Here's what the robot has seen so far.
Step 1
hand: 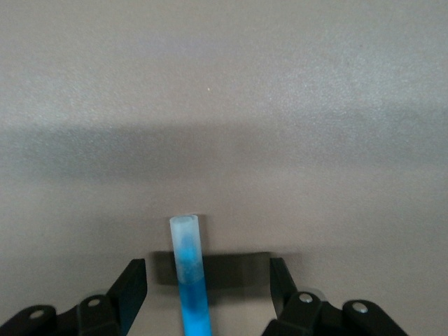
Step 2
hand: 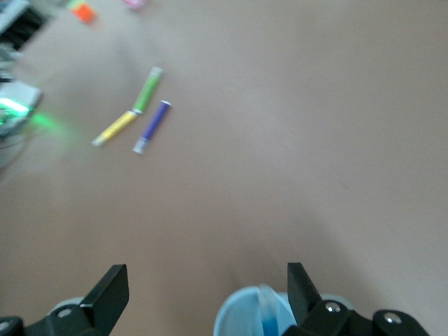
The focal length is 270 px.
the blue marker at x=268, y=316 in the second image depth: 26cm.
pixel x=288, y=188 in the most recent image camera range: 39cm.
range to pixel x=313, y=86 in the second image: 45cm.
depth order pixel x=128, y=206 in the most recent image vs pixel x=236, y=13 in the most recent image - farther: Pixel x=236, y=13 in the most recent image.
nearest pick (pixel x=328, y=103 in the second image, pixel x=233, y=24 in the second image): Pixel x=328, y=103 in the second image.
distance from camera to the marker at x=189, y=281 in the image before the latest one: 15cm.
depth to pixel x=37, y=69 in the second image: 118cm.
